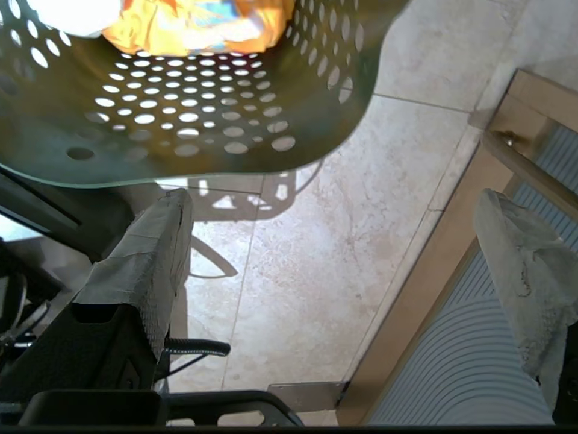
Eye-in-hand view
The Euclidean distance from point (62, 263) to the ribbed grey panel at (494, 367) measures 61.0 centimetres.
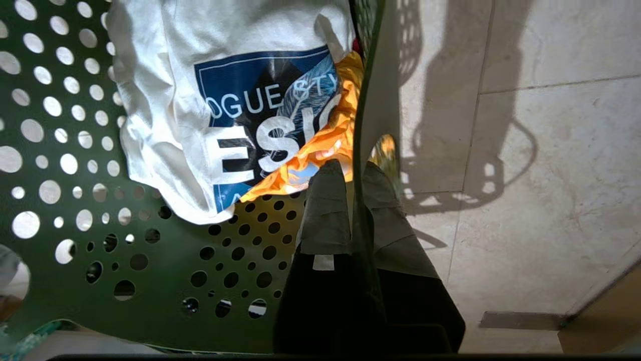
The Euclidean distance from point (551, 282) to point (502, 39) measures 61.4 centimetres.
